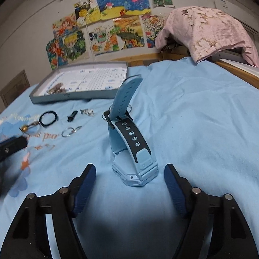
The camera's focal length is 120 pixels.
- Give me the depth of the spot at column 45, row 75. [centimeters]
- ~114.5cm.
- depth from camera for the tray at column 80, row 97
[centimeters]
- ~32.1cm.
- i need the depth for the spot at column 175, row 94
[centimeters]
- ~21.7cm.
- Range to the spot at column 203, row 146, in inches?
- ~4.2in.
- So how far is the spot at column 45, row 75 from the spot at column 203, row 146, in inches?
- ~65.5in.
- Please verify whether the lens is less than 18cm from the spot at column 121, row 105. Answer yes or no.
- Yes.
